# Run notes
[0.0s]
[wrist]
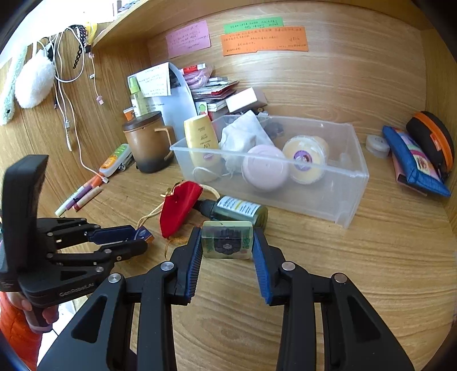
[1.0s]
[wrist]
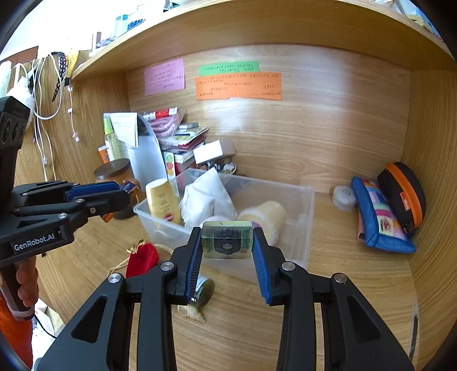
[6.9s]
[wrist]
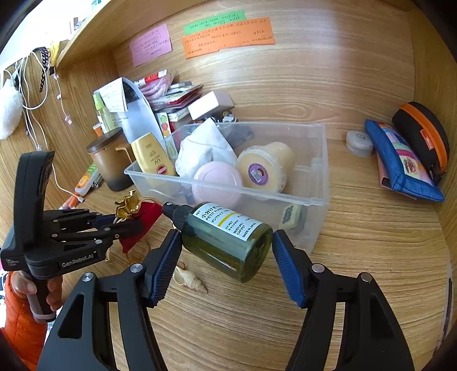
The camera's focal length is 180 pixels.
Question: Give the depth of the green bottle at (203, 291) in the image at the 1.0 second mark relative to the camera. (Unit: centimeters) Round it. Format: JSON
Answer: {"result_cm": 18}

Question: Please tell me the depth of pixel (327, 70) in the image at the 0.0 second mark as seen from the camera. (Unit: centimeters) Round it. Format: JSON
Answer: {"result_cm": 27}

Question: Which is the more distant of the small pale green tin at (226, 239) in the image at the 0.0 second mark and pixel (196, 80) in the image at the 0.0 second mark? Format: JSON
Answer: {"result": "pixel (196, 80) in the image at the 0.0 second mark"}

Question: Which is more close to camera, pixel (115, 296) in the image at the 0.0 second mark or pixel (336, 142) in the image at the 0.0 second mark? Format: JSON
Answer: {"result": "pixel (115, 296) in the image at the 0.0 second mark"}

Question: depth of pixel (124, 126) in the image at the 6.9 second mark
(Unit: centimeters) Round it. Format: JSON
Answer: {"result_cm": 37}

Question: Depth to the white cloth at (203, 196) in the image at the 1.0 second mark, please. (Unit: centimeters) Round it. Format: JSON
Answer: {"result_cm": 30}

